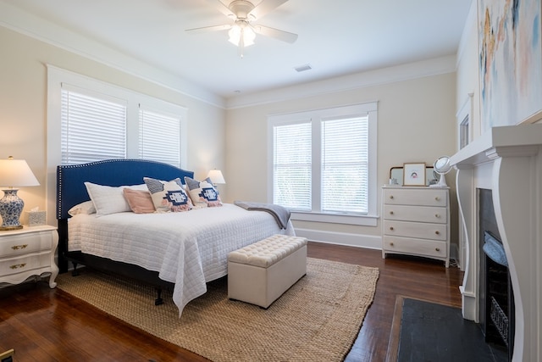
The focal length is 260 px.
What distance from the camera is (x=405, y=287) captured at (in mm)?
2670

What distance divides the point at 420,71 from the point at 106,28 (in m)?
4.16

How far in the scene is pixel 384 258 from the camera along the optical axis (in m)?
3.66

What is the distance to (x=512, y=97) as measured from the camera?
1.35 m

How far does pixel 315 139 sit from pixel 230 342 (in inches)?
141

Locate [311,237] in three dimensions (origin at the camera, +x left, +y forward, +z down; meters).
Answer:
(-0.71, 4.67, 1.01)

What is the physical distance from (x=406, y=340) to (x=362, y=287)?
2.91 feet

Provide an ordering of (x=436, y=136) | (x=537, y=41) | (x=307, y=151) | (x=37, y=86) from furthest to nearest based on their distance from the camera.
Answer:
(x=307, y=151) > (x=436, y=136) > (x=37, y=86) > (x=537, y=41)

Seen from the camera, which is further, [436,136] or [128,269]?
[436,136]

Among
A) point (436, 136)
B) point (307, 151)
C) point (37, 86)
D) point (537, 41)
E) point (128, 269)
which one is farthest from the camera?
point (307, 151)

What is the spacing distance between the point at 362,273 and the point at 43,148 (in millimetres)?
3872

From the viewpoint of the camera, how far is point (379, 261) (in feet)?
11.6

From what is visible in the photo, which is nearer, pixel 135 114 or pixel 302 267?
pixel 302 267

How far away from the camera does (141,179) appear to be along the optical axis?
3791 mm

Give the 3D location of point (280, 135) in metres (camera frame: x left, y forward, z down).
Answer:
(-0.19, 5.04, -0.88)

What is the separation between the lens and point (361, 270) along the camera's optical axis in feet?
10.2

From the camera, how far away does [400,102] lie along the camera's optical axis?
4.00 m

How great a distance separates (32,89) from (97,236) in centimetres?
177

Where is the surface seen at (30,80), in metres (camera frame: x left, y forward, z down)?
(2.59, 2.84, -1.08)

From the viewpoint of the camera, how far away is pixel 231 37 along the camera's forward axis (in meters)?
2.68

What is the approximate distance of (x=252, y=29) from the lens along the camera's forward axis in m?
2.61

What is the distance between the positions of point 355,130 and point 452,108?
4.39 ft

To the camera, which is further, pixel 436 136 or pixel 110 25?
pixel 436 136
